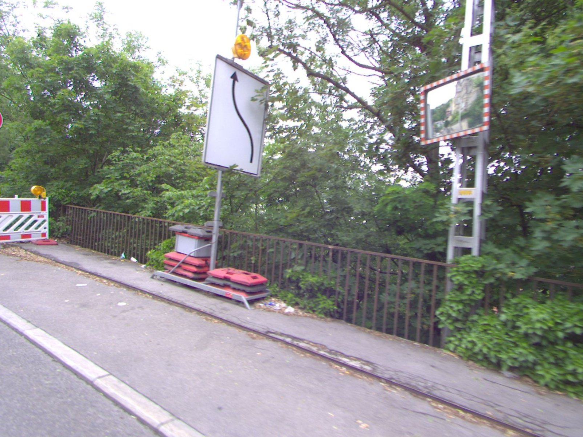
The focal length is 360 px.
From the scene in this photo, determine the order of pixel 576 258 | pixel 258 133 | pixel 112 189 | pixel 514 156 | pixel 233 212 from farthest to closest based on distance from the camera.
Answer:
1. pixel 112 189
2. pixel 233 212
3. pixel 258 133
4. pixel 514 156
5. pixel 576 258

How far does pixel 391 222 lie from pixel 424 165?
2857 mm

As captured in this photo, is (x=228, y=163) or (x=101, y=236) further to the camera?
(x=101, y=236)

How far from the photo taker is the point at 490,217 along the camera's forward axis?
4105mm

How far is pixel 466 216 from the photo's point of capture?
443 centimetres

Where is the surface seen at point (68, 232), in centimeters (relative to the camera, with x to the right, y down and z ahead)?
(-563, 34, 932)

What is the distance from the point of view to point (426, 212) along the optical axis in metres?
5.04

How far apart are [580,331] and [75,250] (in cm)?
907

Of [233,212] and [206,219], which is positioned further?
[233,212]

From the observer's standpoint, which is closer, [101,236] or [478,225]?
[478,225]

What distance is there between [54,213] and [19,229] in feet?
4.47

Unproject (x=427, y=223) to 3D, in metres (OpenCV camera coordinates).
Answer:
(1.97, 0.07, 5.11)

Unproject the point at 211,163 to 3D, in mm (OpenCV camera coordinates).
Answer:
(-1203, -807, 5550)

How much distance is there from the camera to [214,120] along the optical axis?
5517mm

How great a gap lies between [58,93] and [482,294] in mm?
9967

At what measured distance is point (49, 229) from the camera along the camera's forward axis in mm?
9339

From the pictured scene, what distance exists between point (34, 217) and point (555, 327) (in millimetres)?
11559

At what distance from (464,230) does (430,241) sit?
0.57 meters

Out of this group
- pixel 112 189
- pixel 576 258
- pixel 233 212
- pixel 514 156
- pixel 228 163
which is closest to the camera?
pixel 576 258

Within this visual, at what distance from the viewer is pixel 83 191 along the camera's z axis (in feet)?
31.9

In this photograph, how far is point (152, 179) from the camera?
871 cm

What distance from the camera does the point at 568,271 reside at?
4017 millimetres

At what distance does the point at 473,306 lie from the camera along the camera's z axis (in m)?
4.04
